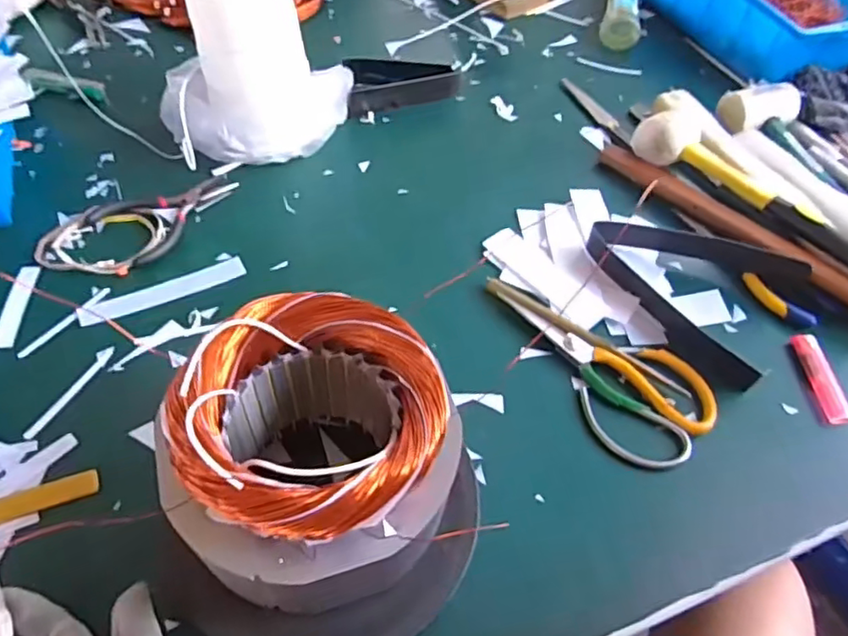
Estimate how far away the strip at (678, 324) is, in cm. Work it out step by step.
Edges: (609, 220), (793, 286)
Actual size ≈ 16.8 cm
Size in the image = √((793 − 609)² + (286 − 220)²) = 195 px
Focal length ≈ 610 px
Distance = focal length × actual size ÷ size in the image = 610 × 16.8 ÷ 195 = 52.6 cm
